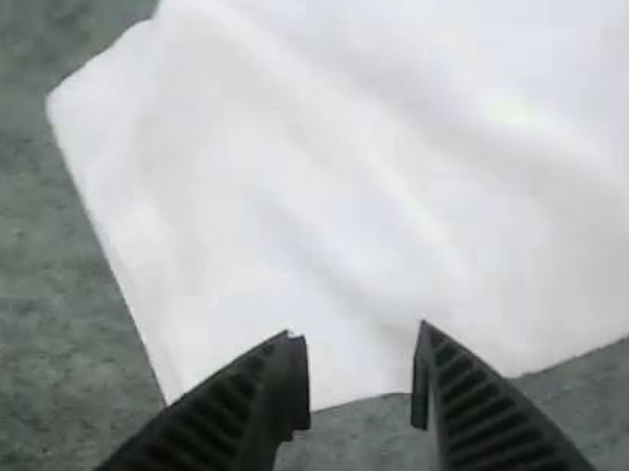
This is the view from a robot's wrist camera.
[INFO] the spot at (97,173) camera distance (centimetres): 18.4
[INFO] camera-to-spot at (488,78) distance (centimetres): 19.2
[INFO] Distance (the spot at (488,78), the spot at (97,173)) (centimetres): 10.8
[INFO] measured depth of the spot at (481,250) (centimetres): 20.8
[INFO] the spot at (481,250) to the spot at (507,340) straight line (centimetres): 3.4
